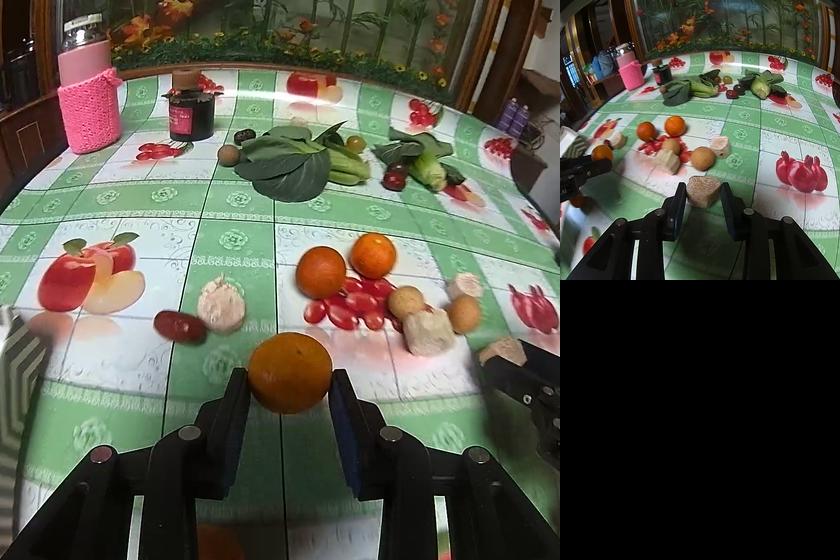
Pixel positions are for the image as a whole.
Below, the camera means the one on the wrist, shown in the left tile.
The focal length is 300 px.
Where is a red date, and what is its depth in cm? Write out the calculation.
Location: (179, 326)
Edge pixels: (177, 343), (183, 312)
Size in the image = sqrt((183 - 177)**2 + (343 - 312)**2) = 32 px
Actual size ~ 1.6 cm
Depth = focal length * actual size / size in the image = 300 * 1.6 / 32 = 15.0 cm
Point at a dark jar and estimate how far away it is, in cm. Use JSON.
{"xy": [191, 112], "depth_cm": 27.8}
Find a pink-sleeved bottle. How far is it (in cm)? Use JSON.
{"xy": [88, 98], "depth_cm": 22.3}
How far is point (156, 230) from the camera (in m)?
0.207
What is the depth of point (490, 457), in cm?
6.0
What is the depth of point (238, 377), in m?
0.110
